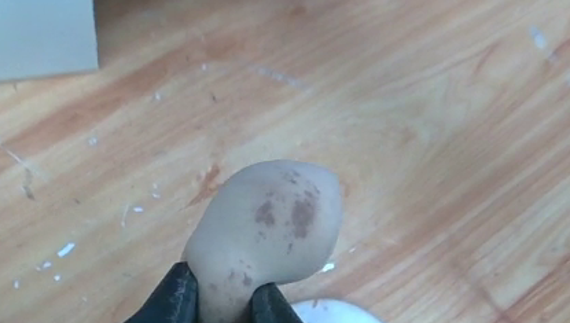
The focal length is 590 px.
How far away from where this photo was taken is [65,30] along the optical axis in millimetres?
248

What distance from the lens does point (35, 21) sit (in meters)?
0.236

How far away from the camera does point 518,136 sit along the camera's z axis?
0.342 m

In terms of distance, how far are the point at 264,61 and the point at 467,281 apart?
154mm

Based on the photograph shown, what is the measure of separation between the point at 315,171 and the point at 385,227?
0.170 meters

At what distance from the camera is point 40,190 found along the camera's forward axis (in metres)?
0.268

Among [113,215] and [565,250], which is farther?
[565,250]

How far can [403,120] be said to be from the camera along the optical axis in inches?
12.89

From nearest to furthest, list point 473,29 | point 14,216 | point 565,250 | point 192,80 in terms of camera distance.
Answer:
point 14,216
point 192,80
point 565,250
point 473,29

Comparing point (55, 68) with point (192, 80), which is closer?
point (55, 68)

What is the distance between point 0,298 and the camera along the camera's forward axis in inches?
9.79

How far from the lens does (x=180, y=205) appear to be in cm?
28.2

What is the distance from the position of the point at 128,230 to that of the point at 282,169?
153mm

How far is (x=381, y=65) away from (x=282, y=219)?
0.220 meters

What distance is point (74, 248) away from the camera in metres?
0.264

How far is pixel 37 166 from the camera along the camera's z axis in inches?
10.67

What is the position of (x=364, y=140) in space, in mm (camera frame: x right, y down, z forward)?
(41, -10, 318)

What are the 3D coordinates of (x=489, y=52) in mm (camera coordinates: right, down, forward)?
(115, -61, 355)

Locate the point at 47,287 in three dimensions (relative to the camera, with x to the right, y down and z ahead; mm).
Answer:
(-107, 57, 255)

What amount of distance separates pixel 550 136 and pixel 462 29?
0.078 metres

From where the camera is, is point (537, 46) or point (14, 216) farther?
point (537, 46)

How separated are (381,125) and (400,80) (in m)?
0.030

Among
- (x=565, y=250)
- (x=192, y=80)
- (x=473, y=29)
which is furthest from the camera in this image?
(x=473, y=29)
